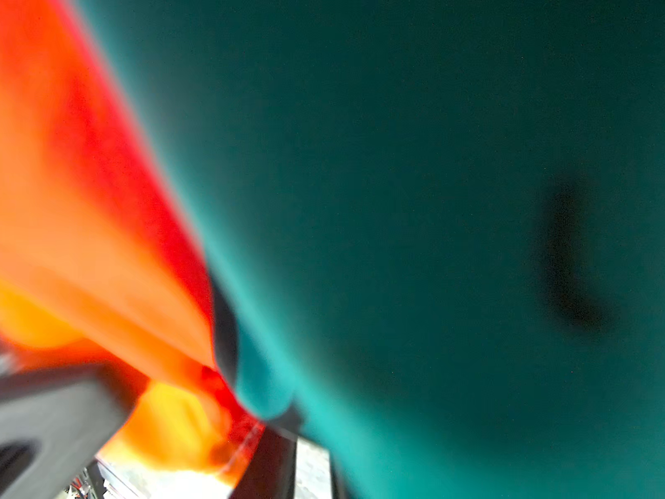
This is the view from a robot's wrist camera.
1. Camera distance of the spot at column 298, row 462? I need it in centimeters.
12.3 cm
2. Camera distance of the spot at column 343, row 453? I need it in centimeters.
6.6 cm
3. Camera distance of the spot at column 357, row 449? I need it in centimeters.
6.7 cm
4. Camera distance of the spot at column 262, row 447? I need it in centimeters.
6.6 cm
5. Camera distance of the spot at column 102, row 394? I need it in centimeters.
5.7 cm
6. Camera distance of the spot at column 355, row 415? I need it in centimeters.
7.0 cm
